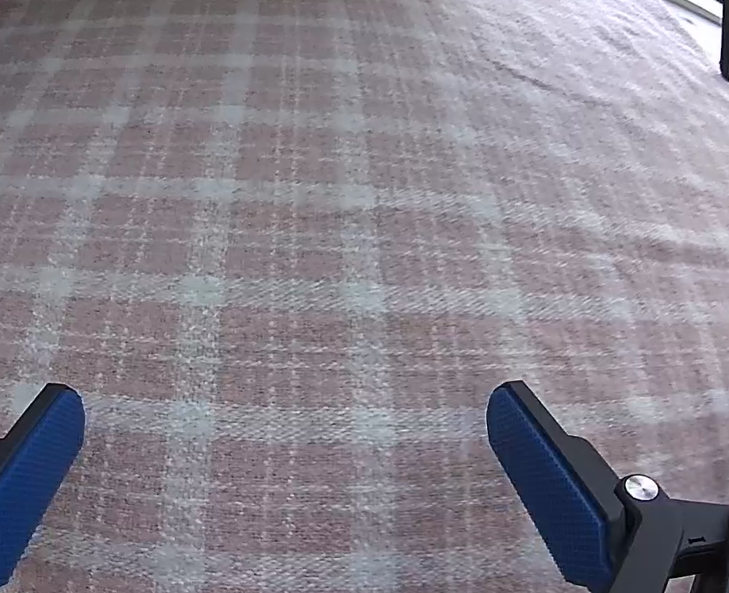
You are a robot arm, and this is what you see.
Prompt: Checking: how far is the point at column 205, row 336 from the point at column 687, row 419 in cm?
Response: 17.3

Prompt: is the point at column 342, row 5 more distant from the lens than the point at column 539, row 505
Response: Yes

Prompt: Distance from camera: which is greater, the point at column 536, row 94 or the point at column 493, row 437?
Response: point at column 536, row 94

